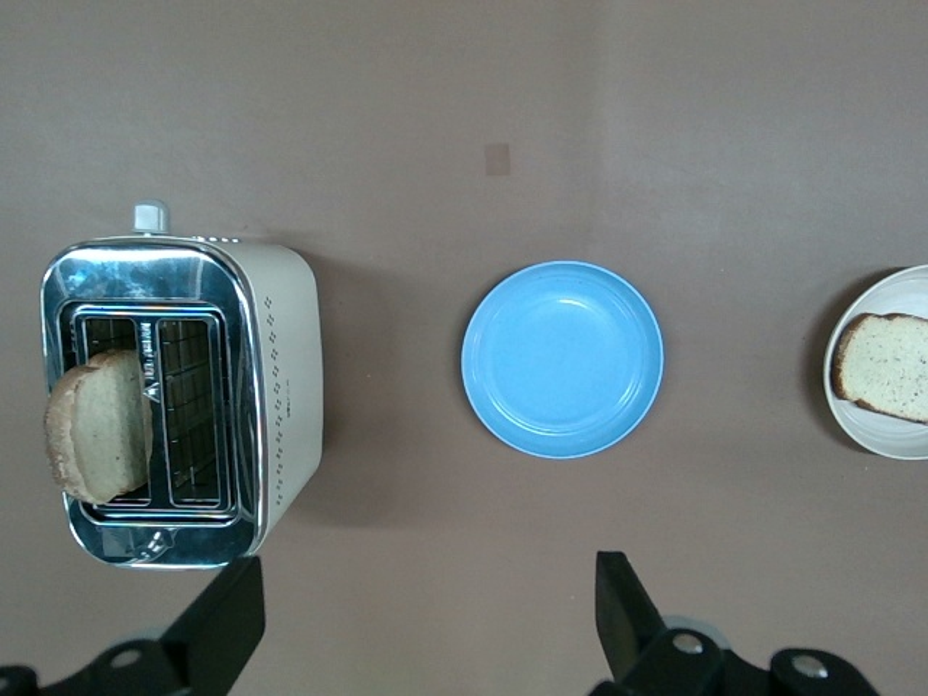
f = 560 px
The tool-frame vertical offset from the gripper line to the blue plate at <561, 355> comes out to 2.5 cm up.
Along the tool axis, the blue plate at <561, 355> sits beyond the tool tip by 41.1 cm.
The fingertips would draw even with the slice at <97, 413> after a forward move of 21.9 cm.
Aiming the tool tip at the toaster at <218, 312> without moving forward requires 16.3 cm to the left and 7.1 cm up.
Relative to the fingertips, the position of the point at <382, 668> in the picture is lower.
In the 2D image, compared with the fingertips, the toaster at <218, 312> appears higher.
